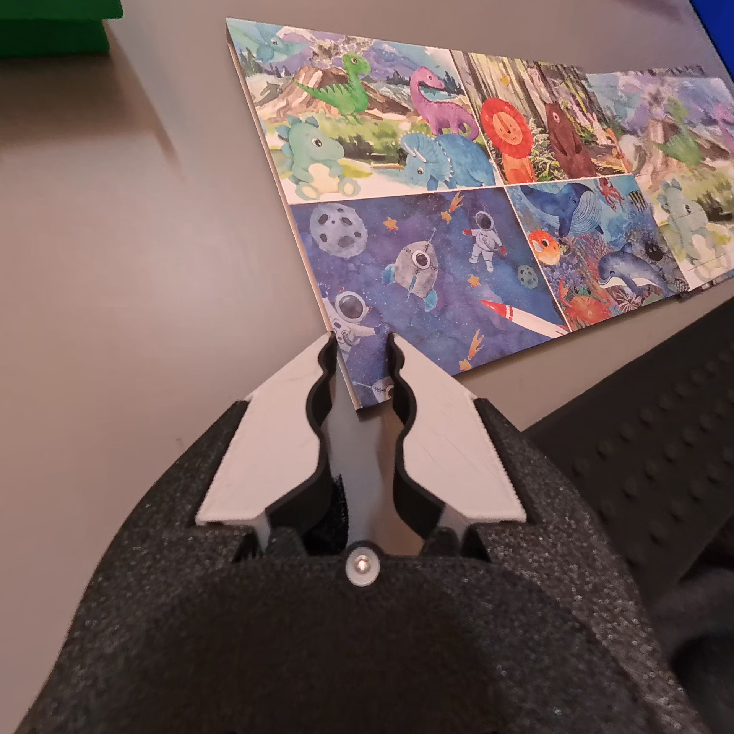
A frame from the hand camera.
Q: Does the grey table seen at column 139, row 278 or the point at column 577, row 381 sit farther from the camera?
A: The point at column 577, row 381.
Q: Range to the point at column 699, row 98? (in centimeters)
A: 36.6 cm.
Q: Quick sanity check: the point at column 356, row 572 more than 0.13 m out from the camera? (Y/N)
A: N.
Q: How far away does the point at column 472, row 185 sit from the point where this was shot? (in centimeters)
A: 20.9 cm.
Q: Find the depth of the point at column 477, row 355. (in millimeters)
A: 180 mm.
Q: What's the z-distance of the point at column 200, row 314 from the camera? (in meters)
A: 0.139 m.
